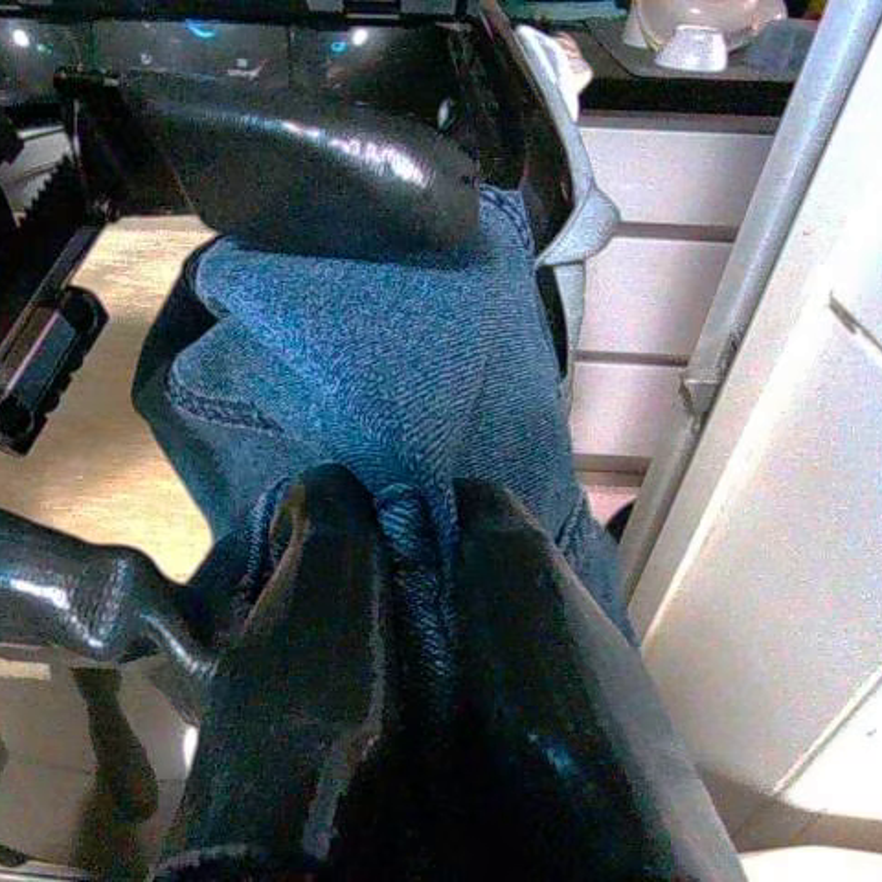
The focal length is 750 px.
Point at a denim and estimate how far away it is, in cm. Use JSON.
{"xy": [410, 372], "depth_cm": 9.7}
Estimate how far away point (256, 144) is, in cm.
11.0
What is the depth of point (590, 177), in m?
0.424
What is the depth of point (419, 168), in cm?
10.0
